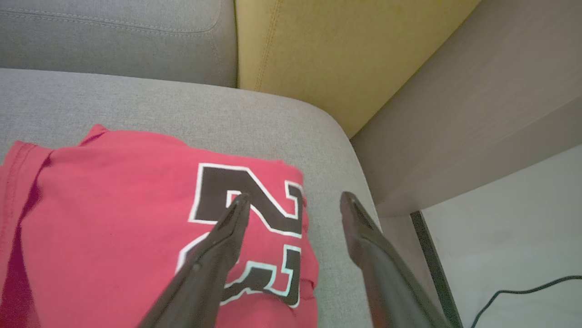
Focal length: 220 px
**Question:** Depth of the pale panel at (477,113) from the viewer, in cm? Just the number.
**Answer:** 34.4

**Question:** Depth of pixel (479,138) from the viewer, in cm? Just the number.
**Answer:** 34.3

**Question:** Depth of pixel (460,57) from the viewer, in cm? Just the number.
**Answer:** 36.0

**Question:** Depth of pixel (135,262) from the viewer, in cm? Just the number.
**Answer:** 10.8

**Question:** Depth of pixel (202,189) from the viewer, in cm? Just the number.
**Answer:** 14.1

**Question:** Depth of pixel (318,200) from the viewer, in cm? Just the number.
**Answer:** 25.2

